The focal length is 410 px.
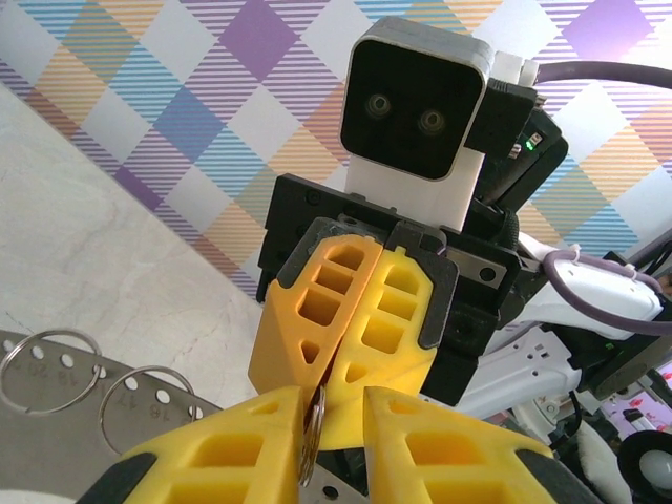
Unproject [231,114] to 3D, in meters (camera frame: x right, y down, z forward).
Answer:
(-0.157, -0.221, 0.657)

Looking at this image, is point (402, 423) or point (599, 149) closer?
point (402, 423)

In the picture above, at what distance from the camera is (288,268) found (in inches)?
4.82

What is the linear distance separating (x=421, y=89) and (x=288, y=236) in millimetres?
75

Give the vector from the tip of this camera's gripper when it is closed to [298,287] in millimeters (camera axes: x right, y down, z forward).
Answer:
(-10, -26, 24)

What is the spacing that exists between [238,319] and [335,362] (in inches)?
21.32

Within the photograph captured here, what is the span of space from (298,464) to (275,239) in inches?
4.05

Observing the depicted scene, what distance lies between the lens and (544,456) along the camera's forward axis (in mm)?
62

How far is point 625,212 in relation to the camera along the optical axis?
66.7cm

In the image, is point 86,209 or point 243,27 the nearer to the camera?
point 86,209

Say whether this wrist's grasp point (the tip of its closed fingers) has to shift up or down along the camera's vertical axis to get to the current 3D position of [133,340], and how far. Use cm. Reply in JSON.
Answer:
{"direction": "down", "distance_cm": 6.1}

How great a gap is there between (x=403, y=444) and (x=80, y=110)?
0.782m

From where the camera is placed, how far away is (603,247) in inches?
27.21

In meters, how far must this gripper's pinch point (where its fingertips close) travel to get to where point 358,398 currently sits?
0.007

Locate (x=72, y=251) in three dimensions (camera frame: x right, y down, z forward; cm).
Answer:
(-29.7, -0.2, 47.2)

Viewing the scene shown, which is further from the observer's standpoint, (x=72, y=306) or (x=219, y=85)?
(x=219, y=85)

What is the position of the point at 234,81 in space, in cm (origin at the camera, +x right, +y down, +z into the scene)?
(-14.8, -26.7, 63.8)

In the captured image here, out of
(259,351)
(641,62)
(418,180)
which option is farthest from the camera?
(641,62)

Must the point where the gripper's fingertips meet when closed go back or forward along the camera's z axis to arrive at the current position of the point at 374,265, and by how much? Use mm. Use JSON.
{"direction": "forward", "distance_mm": 35}

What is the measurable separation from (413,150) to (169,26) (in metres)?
0.623

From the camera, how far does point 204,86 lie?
0.643m

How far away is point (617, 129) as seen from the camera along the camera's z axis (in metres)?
0.620

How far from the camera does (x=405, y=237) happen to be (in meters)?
0.143

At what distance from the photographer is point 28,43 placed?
0.637m

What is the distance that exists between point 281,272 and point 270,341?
0.82 inches

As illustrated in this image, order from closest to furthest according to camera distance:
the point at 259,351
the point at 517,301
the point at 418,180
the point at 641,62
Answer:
the point at 259,351 < the point at 418,180 < the point at 517,301 < the point at 641,62

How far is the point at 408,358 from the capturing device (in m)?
0.107
